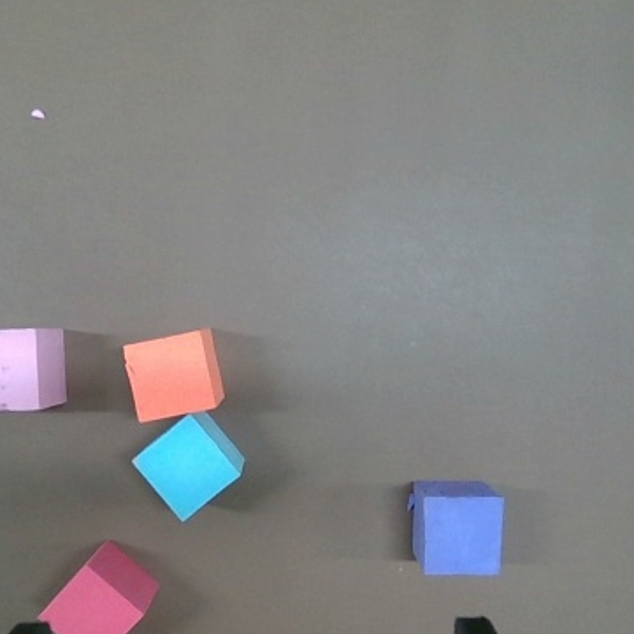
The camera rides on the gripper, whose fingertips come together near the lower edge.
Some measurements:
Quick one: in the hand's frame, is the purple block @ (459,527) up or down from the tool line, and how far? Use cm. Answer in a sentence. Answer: In gripper coordinates, the vertical correction needed to align with the purple block @ (459,527) is 9.2 centimeters down.
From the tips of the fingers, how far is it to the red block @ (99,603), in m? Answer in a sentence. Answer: The distance from the fingertips to the red block @ (99,603) is 0.406 meters.
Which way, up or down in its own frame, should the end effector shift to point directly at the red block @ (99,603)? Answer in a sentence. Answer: In the end effector's frame, the vertical direction toward the red block @ (99,603) is down.
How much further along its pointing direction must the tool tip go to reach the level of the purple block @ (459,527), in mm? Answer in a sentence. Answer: Moving straight along its axis, the tool tip reaches the level of the purple block @ (459,527) after 340 millimeters.
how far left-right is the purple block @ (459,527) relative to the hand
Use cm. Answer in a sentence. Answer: In the left-right direction, the purple block @ (459,527) is displaced from the claw by 13.4 centimeters right.
